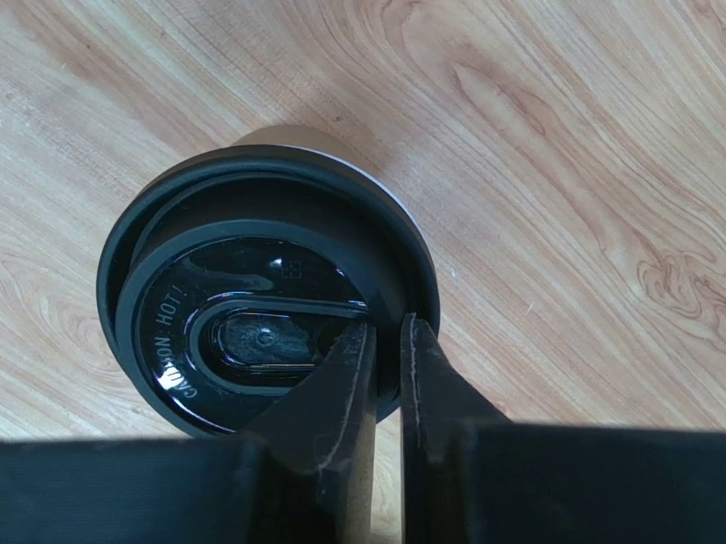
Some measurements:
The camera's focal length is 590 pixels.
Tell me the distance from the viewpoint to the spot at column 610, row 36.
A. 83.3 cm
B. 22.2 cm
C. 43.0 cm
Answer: B
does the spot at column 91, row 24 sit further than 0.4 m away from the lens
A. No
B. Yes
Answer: A
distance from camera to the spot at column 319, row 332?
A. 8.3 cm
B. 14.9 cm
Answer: B
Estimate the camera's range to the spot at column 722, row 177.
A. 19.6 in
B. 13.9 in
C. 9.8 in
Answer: C
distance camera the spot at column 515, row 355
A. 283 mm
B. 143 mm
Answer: A
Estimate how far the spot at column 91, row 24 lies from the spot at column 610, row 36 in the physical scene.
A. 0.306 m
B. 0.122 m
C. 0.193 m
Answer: C
